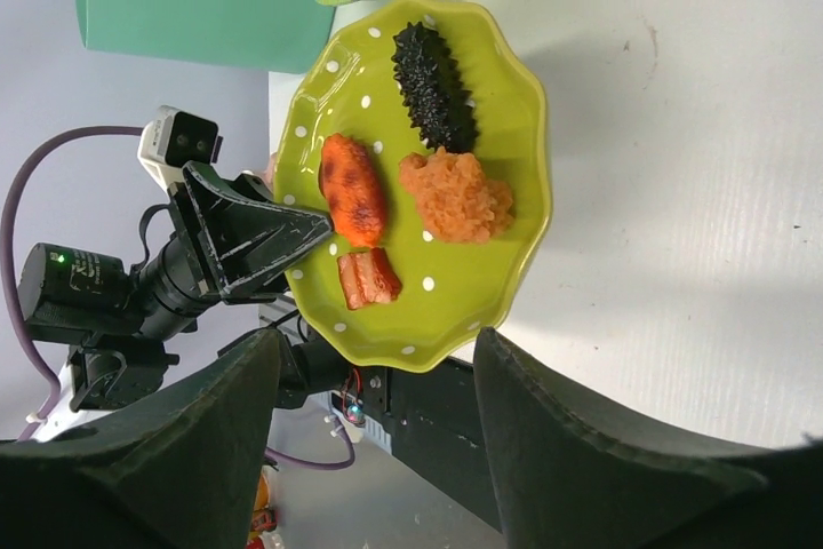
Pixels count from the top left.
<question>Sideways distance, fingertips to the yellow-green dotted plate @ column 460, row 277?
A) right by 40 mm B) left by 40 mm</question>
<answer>A)</answer>
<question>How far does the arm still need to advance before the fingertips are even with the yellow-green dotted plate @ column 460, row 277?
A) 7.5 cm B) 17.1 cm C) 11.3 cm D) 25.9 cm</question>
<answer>A)</answer>
